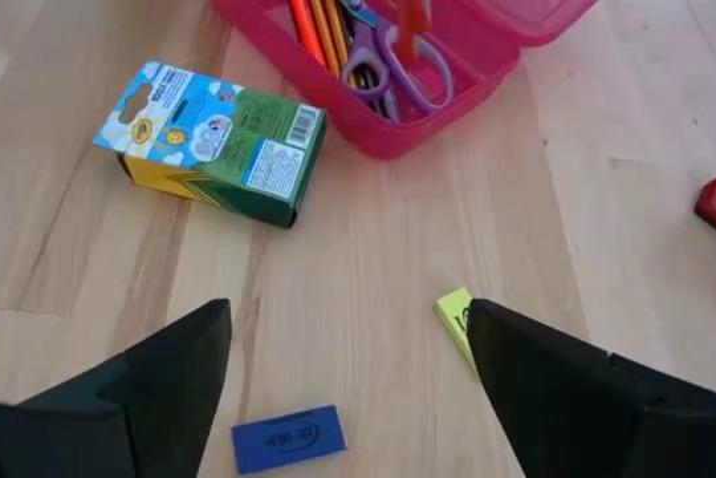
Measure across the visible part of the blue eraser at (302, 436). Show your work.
True span ~ 5.0 cm
Opposite edges: (234, 451), (341, 428)
Apparent span = sqrt((341 - 234)**2 + (451 - 428)**2) = 109 px
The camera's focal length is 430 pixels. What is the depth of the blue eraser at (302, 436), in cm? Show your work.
Distance = focal length * true span / apparent span = 430 * 5.0 / 109 = 19.7 cm
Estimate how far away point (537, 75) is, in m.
0.339
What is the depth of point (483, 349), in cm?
9.8
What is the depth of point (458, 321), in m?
0.230
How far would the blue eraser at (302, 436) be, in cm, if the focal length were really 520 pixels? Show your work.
Distance = focal length * true span / apparent span = 520 * 5.0 / 109 = 23.9 cm
